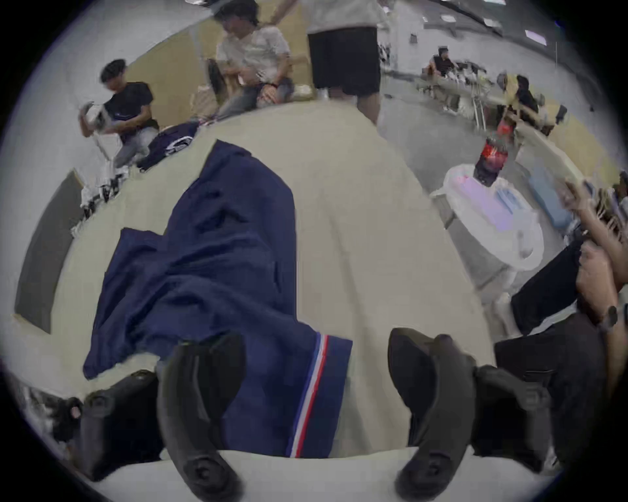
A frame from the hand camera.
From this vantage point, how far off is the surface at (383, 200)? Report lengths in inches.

10.7 in, roughly.

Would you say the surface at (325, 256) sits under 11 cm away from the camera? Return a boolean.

false

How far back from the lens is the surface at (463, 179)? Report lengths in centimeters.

Maybe 30.0 cm.

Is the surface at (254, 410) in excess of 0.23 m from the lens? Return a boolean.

false

